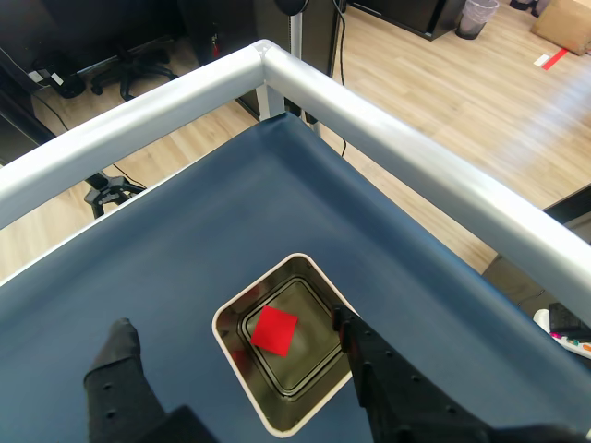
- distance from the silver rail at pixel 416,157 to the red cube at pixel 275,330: 18 centimeters
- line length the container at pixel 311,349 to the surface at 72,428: 21 centimeters
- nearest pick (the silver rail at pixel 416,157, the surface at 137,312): the silver rail at pixel 416,157
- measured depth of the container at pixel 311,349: 19 centimeters
